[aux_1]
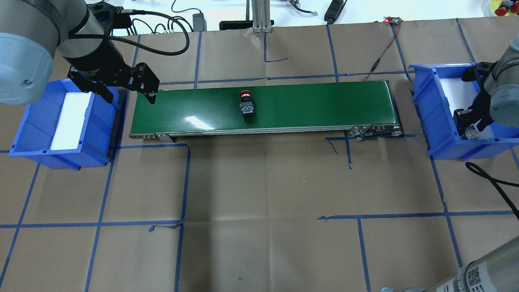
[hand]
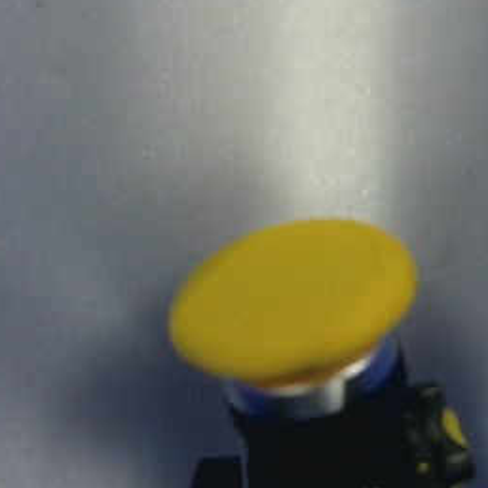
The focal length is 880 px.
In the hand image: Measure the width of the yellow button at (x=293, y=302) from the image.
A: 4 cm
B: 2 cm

A

